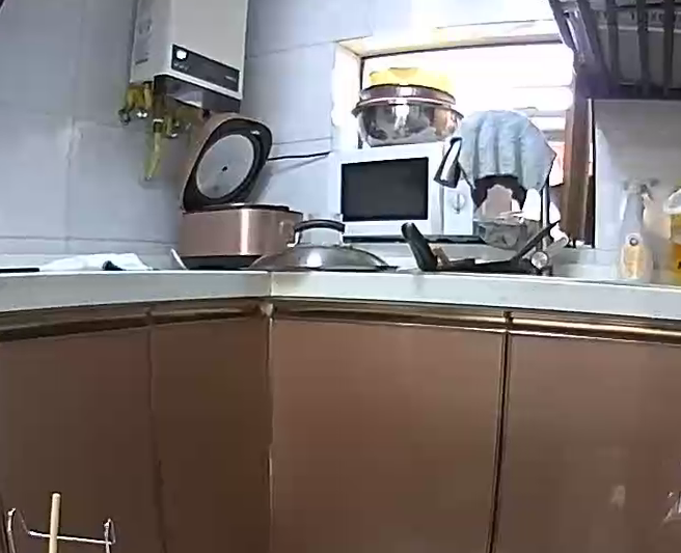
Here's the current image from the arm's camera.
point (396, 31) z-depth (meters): 1.74
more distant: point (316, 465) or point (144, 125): point (144, 125)
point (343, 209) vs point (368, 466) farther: point (343, 209)
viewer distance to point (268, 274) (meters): 1.19
